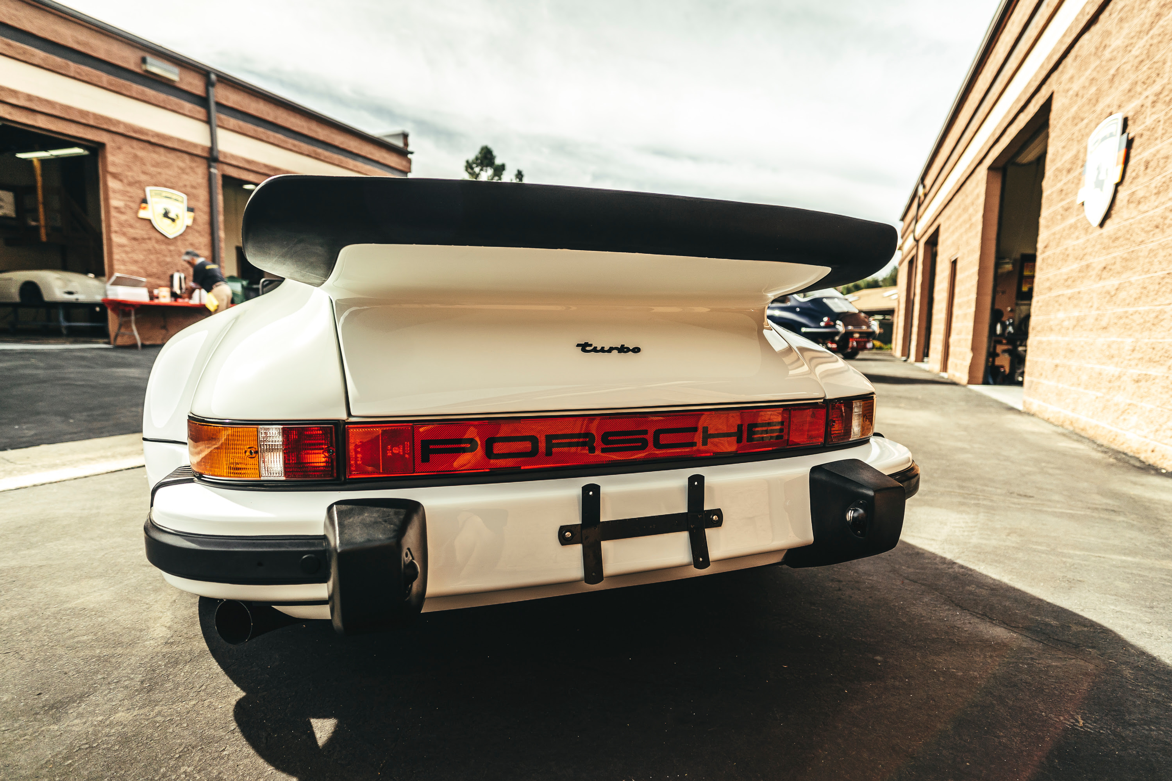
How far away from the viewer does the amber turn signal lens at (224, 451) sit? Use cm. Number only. 140.6
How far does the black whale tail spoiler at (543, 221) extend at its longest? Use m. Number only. 1.238
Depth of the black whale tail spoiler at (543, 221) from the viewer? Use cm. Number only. 132.3
